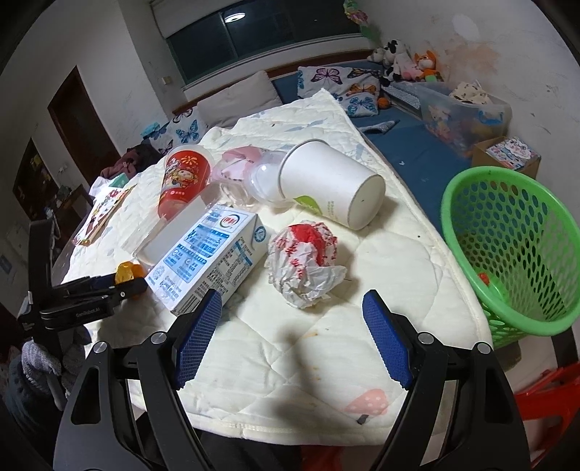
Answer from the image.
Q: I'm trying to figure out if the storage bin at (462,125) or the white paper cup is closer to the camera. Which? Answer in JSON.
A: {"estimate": "white paper cup"}
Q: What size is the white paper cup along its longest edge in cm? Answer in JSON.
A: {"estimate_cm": 9.9}
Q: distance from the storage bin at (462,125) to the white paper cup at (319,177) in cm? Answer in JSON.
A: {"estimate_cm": 84.0}
